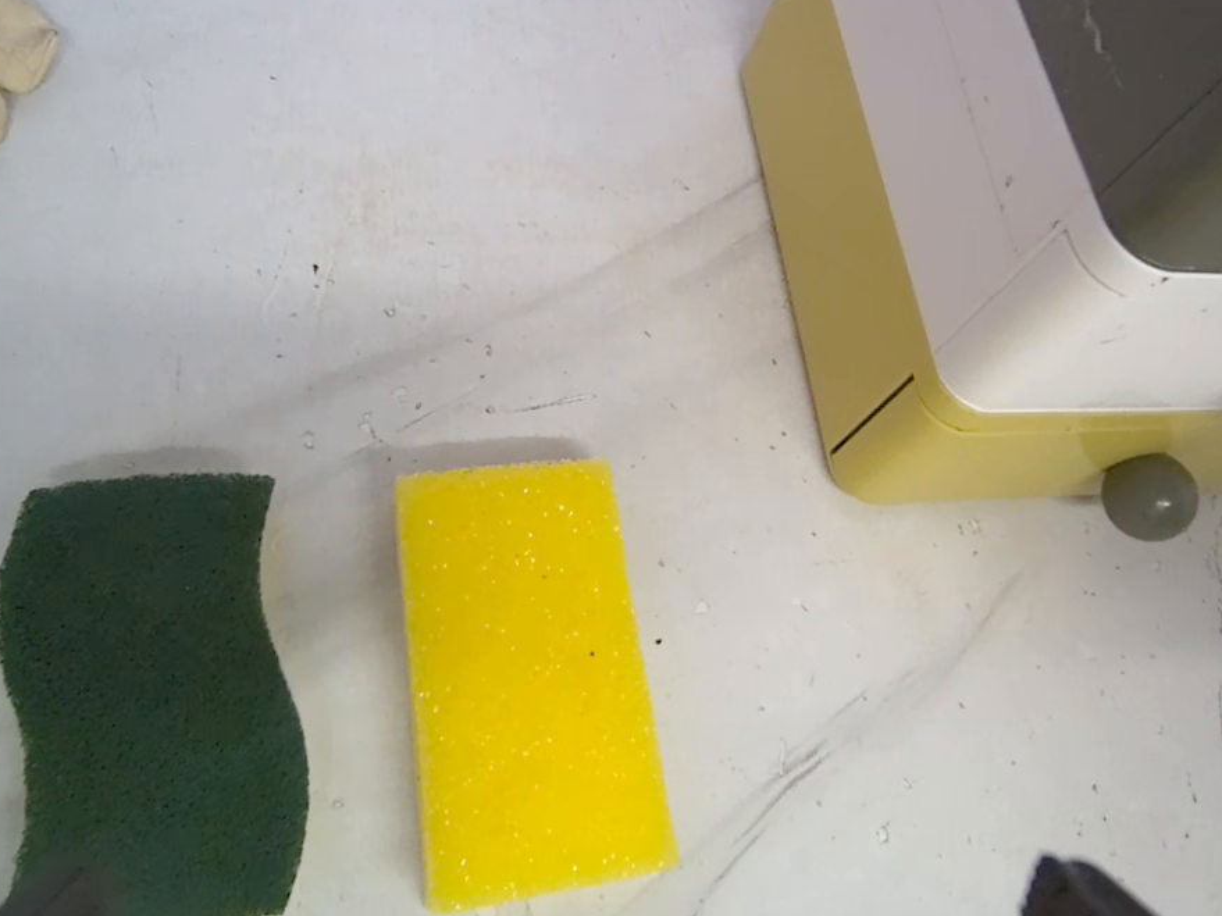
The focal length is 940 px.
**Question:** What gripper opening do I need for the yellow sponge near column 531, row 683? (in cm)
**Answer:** Just about 6.8 cm.

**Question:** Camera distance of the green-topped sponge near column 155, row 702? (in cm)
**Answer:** The camera is 24.5 cm from the green-topped sponge near column 155, row 702.

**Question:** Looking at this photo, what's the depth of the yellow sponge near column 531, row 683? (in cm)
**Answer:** 27.1 cm, roughly.

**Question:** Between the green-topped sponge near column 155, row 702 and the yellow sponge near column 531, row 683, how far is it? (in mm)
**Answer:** Approximately 100 mm.

